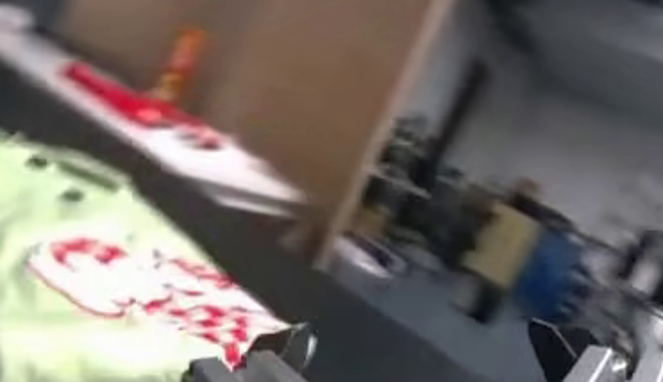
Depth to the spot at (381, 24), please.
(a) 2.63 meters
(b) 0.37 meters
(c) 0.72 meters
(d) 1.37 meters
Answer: (d)
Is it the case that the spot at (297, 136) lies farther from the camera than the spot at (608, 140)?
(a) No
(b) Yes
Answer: (a)
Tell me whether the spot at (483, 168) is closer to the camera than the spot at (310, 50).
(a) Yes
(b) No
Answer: (b)
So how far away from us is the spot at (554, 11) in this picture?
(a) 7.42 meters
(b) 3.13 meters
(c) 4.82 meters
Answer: (c)
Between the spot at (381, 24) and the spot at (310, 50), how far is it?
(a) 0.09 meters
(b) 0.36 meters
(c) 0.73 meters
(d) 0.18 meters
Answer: (d)
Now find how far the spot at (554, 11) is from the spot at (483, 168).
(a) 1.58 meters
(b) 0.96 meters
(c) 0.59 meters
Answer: (a)
